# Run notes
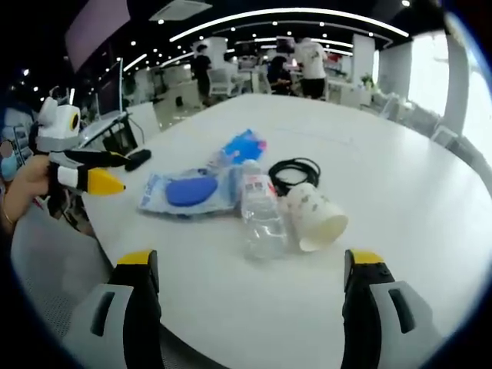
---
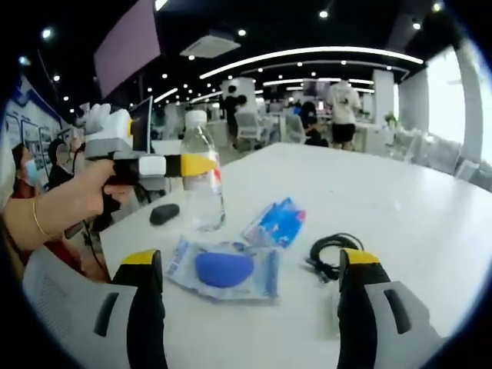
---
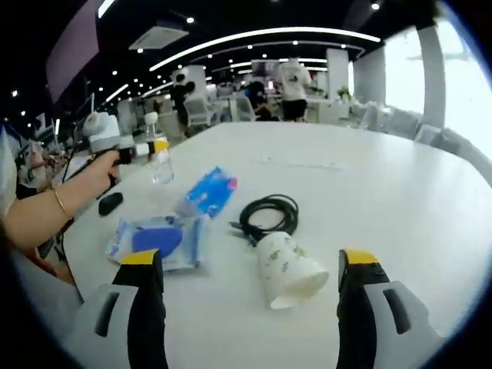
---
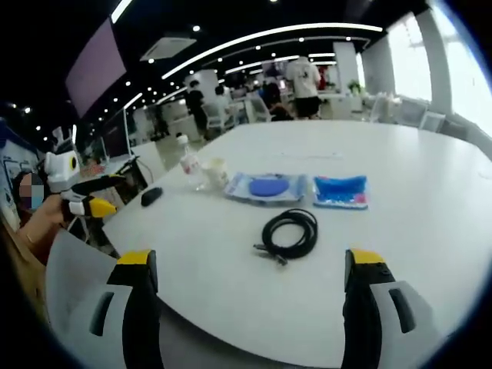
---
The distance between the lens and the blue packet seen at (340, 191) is 0.330 metres.
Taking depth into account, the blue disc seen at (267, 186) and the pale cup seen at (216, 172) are 0.145 metres apart.
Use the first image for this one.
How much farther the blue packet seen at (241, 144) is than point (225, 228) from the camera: 0.142 metres.
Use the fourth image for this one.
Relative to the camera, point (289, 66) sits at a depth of 2.101 metres.
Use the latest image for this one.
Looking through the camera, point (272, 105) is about 2.385 metres away.
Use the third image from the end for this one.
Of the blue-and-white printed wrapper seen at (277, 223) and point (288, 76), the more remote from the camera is point (288, 76).
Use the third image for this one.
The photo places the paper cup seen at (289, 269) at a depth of 0.139 metres.
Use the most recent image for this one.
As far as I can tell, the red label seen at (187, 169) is 0.482 metres from the camera.
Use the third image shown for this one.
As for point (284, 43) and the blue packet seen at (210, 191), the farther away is point (284, 43).
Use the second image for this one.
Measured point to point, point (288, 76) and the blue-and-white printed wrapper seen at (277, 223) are 5.601 metres apart.
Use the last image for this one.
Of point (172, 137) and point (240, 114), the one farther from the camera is point (172, 137).
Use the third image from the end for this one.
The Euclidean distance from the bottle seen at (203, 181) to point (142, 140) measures 0.536 metres.
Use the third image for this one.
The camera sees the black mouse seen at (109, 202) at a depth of 0.335 metres.
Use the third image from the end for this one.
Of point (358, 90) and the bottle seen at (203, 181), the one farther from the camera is point (358, 90).
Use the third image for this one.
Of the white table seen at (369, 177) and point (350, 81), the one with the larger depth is point (350, 81).
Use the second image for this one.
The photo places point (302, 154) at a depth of 0.848 metres.
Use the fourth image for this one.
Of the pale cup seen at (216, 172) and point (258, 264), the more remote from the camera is the pale cup seen at (216, 172).
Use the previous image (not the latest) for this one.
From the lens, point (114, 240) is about 0.246 metres away.
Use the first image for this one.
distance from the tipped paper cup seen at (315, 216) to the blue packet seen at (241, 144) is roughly 0.259 metres
